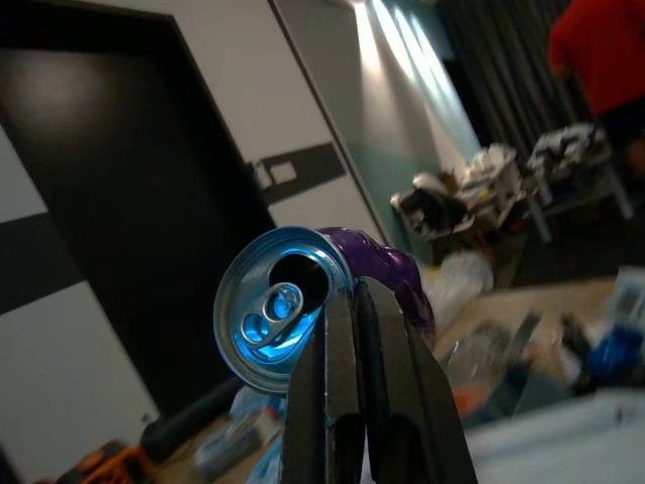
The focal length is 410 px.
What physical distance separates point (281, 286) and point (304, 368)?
0.192 ft

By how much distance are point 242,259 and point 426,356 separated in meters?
0.088

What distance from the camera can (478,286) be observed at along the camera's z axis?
0.651 metres

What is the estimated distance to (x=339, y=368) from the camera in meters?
0.073

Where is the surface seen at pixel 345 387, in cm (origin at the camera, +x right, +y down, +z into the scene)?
(0.4, 2.5, 7.0)

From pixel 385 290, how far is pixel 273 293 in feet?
0.159

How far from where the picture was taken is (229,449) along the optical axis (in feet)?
1.609

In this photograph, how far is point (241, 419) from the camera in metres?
0.530

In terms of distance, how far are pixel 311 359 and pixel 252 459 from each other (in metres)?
0.470

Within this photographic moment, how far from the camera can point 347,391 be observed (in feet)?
0.228

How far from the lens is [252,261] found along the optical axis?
0.481 ft

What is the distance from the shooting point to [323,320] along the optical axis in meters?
0.087

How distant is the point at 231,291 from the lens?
0.147m

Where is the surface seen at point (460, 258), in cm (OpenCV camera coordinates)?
(23.9, 3.1, 70.9)

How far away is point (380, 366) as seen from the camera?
0.243 ft

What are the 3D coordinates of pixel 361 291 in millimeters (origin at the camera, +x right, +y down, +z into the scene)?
(9, 12, 99)
